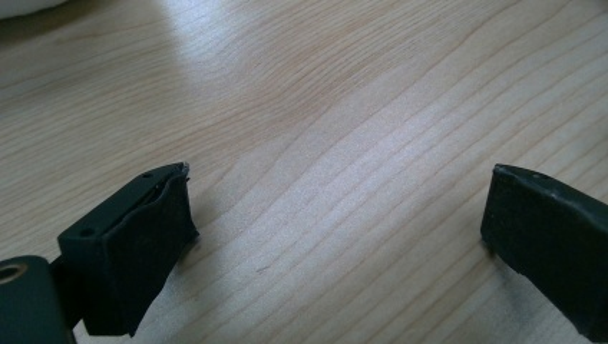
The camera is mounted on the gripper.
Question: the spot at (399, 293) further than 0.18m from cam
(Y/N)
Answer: N

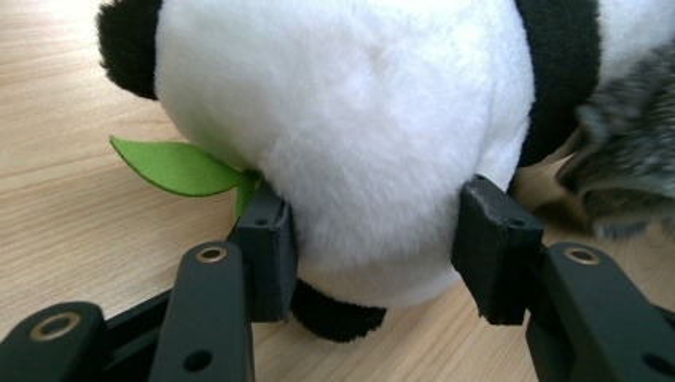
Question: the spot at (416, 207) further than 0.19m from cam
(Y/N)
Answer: N

